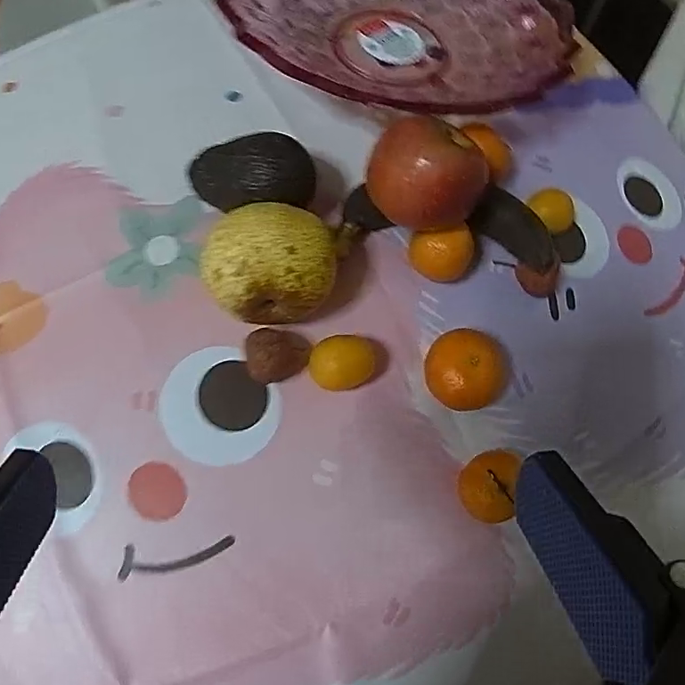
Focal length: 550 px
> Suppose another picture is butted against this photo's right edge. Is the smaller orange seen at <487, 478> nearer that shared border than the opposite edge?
yes
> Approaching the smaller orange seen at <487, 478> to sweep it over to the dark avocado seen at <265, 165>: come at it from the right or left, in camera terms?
right
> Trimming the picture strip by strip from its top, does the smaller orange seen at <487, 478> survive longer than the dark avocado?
yes
